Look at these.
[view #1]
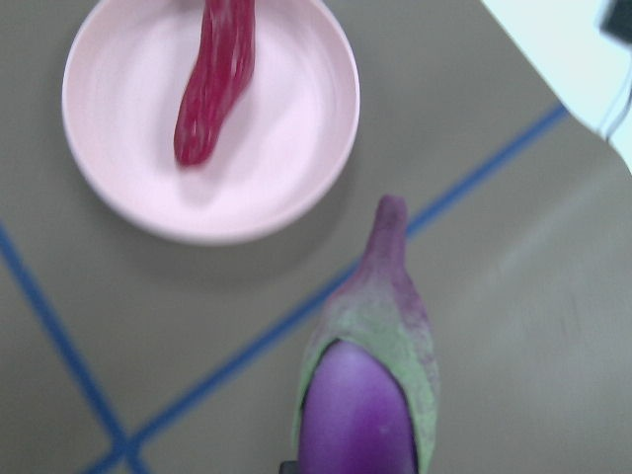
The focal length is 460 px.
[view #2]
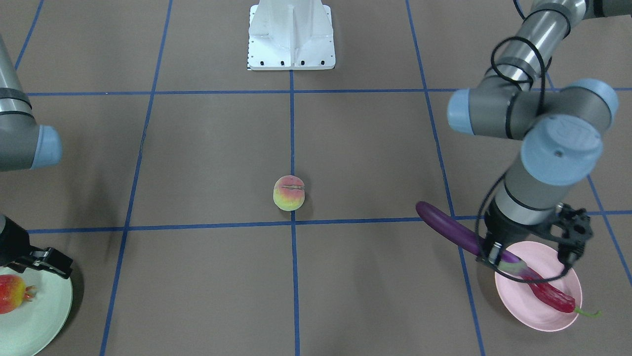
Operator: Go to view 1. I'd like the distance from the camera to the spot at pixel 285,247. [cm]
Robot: 32.1
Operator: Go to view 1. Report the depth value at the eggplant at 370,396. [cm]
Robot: 11.5
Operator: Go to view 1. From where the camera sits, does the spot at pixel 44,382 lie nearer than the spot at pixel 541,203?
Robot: Yes
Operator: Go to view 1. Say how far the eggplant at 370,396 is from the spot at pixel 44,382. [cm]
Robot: 26.6
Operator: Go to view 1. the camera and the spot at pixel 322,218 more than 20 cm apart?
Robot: Yes
